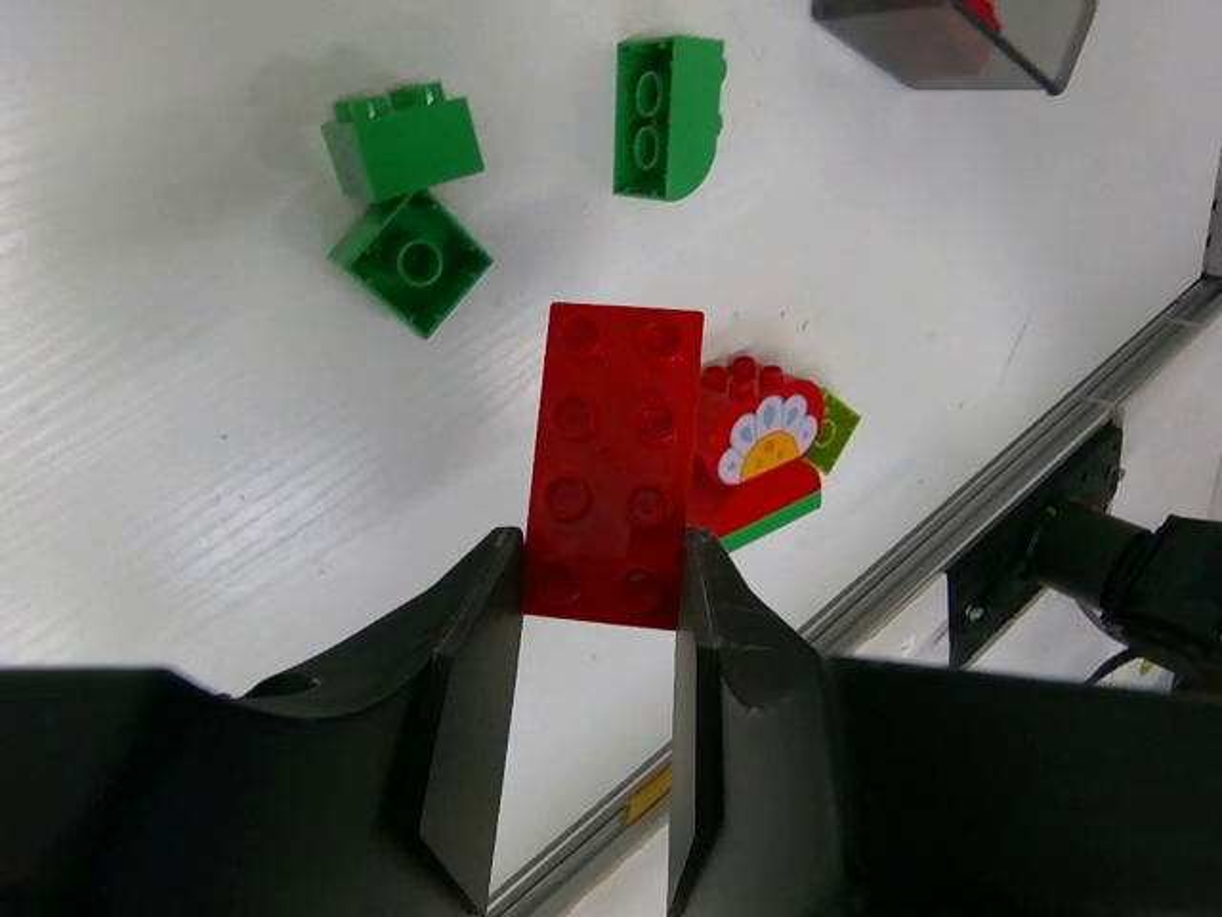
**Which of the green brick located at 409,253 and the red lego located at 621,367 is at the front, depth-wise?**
the red lego

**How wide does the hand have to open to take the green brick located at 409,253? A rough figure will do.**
3 cm

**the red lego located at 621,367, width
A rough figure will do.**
3 cm

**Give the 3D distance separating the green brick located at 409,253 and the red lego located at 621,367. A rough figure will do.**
10 cm

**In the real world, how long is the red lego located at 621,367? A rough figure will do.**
6 cm

